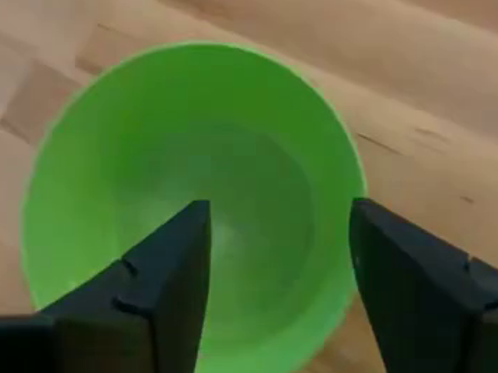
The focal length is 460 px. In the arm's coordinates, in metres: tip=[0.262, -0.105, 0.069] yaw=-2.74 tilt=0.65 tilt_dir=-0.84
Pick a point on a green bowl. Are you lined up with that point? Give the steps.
Green bowl: at (191, 167)
Where the gripper would land, going straight down: (315, 235)
Gap right in the picture ≈ -0.052 m
Gap up in the picture ≈ 0.030 m
Picture right, in the arm's axes = (cos(yaw), sin(yaw)) = (cos(-2.74), sin(-2.74)) = (-0.920, -0.391)
Picture up, in the arm's axes = (-sin(yaw), cos(yaw)) = (0.391, -0.920)
Move = gap right × picture right + gap up × picture up = -0.052 × (-0.920, -0.391) + 0.030 × (0.391, -0.920) = (0.060, -0.007) m
New position = tip + move = (0.262, -0.105) + (0.060, -0.007) = (0.322, -0.112) m
Length of the move = √(0.060² + (-0.007)²) = 0.060 m
Lined up (within 0.02 m)? 0.060 ≥ 0.02, so no
